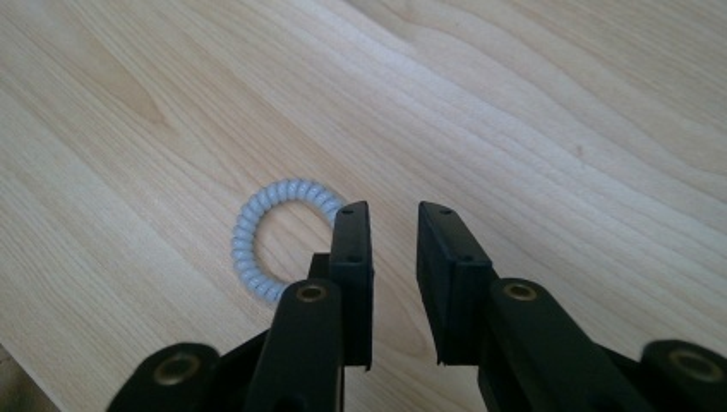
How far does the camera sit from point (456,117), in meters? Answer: 0.161m
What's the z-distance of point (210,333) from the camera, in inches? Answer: 6.2in
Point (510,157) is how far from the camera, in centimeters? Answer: 15.6cm
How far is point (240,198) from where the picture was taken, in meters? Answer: 0.166m
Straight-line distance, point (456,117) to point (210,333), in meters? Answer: 0.140m
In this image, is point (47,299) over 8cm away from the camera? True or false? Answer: true
